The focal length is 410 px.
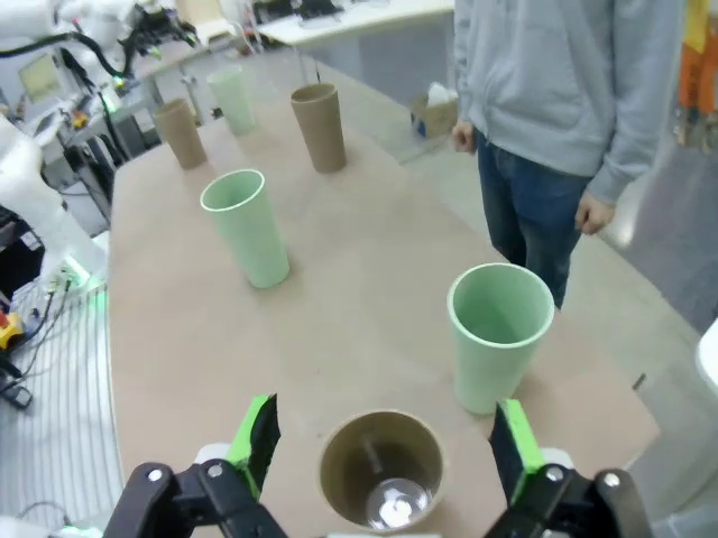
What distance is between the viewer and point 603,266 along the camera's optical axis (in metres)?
1.599

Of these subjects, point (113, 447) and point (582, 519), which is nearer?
point (582, 519)

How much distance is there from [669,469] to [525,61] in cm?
133.5

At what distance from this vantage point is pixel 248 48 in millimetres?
4522

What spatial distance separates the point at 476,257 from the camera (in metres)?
0.565

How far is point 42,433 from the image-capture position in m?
0.619

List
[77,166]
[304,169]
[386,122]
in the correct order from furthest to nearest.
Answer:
[386,122]
[77,166]
[304,169]

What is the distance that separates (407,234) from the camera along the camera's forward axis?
0.616 metres

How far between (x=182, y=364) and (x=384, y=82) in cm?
332.3

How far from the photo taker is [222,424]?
45.2 centimetres

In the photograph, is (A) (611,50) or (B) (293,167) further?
(B) (293,167)

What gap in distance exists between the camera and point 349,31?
1606 millimetres

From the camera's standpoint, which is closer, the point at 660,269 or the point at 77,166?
the point at 660,269

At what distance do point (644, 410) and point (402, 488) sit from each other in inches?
11.64

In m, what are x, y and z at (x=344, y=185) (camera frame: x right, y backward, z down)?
(-0.026, -0.729, -0.185)

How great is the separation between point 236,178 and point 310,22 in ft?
5.665

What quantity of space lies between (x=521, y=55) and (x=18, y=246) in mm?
2496

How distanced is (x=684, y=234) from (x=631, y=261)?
484 millimetres

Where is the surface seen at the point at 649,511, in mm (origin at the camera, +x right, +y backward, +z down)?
(939, -908, 734)

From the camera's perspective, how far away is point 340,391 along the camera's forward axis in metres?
0.462

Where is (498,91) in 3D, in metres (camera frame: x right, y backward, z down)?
(0.260, -0.659, -0.361)

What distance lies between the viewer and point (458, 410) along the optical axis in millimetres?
422

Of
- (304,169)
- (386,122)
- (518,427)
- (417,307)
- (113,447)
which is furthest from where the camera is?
(386,122)
